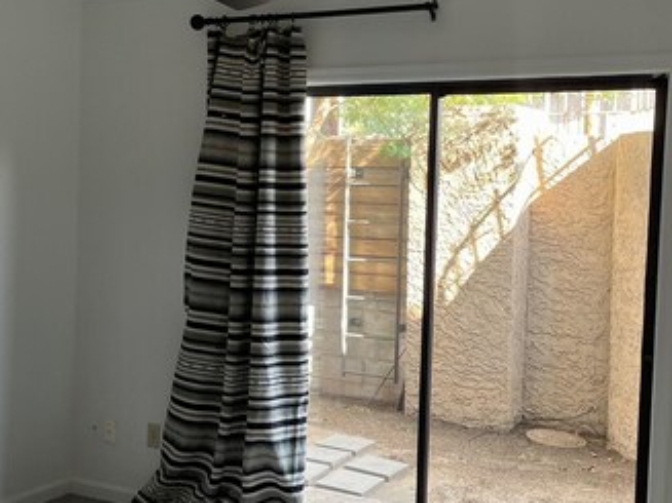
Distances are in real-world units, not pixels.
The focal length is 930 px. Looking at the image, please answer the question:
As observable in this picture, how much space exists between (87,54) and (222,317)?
1.49 metres

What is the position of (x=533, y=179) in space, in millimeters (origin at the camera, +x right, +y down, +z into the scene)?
(761, -279, 3655)

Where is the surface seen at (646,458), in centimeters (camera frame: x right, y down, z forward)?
(112, 76, 345)

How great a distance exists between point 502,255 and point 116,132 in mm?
1924

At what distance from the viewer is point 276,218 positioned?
387cm

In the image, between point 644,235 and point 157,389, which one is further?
point 157,389

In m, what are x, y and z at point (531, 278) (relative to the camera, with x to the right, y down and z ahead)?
(0.76, 0.10, 3.66)

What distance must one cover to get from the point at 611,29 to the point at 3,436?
3.07 m

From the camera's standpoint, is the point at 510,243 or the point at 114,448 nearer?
the point at 510,243

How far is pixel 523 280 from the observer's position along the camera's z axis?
3.68 metres

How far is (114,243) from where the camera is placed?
4.40 meters

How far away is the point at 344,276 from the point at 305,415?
622mm

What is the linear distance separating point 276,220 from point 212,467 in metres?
1.13

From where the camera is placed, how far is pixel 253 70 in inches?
154

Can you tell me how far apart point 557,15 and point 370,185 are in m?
1.01

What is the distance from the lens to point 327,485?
4097 millimetres

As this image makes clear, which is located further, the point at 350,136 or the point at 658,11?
the point at 350,136

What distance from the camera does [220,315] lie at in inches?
158

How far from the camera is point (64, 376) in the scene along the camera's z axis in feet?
14.7

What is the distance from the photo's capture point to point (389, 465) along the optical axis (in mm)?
3964

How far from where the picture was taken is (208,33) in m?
4.09
